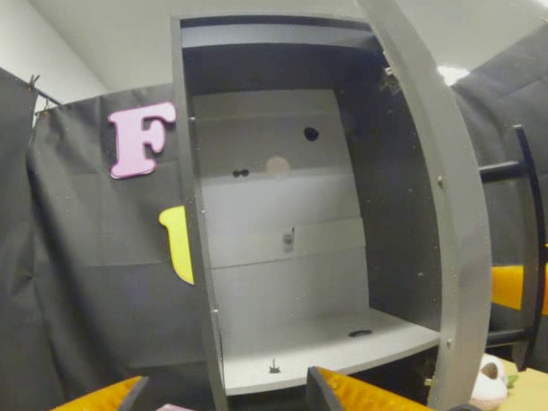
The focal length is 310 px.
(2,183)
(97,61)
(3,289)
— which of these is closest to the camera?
(3,289)

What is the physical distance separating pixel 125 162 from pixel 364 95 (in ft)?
2.914

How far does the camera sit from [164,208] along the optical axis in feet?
3.349

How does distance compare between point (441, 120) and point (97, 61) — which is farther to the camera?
point (97, 61)

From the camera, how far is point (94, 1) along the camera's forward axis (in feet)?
4.773

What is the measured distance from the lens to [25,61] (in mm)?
1248

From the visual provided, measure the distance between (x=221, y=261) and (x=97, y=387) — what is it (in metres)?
0.773

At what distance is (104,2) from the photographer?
4.946 feet

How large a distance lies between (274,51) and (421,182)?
1.248 ft

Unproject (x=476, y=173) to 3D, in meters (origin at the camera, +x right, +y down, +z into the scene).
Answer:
(0.283, -0.051, 0.354)

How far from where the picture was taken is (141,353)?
84.5 cm

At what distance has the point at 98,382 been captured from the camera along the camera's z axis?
2.538 ft

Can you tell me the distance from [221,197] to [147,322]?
22.85 inches

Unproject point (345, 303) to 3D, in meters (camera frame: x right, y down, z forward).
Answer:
(0.187, 0.273, 0.718)

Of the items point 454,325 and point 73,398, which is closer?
point 454,325

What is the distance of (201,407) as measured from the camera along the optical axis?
0.839 m

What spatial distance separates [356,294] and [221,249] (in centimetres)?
36.4

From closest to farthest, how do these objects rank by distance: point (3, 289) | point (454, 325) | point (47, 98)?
point (454, 325) < point (3, 289) < point (47, 98)

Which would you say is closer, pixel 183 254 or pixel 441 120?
pixel 441 120

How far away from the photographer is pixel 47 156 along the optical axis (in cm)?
96.2

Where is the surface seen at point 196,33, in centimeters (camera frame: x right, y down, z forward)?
(-12.2, -35.2, 45.7)

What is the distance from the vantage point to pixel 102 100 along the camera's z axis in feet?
3.668

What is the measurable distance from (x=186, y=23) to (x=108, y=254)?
84.7 cm
